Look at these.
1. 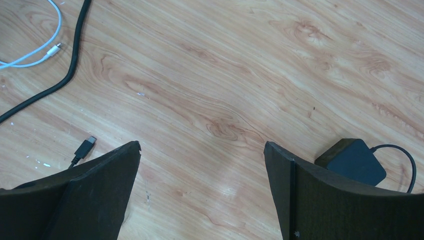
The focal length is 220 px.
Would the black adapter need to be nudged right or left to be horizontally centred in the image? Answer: left
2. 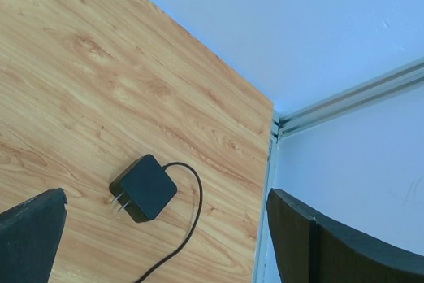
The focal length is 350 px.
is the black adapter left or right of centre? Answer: left
